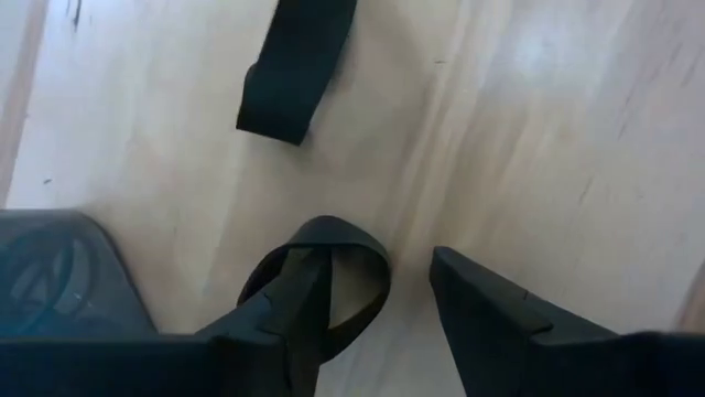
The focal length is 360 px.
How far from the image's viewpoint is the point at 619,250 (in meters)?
0.094

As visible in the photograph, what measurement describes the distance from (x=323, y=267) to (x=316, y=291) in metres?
0.011

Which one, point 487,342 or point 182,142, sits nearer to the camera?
point 487,342

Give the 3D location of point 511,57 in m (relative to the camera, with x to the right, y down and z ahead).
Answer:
(0.041, -0.038, 0.094)

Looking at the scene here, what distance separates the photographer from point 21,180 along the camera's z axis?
0.418ft

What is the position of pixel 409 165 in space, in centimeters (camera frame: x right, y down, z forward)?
(1.5, -1.0, 10.2)

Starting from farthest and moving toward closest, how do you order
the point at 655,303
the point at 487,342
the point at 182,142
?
the point at 182,142 > the point at 655,303 > the point at 487,342

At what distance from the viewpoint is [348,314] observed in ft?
0.358

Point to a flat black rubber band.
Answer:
(358, 271)

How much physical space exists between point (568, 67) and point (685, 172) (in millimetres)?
39

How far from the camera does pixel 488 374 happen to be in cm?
7.3

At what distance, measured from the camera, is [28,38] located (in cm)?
12.0

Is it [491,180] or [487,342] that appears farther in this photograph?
[491,180]

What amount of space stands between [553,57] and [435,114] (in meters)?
0.033

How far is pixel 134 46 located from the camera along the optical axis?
0.113m

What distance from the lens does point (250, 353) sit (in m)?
0.042

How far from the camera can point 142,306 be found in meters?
0.120

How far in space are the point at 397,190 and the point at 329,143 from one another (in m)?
0.024
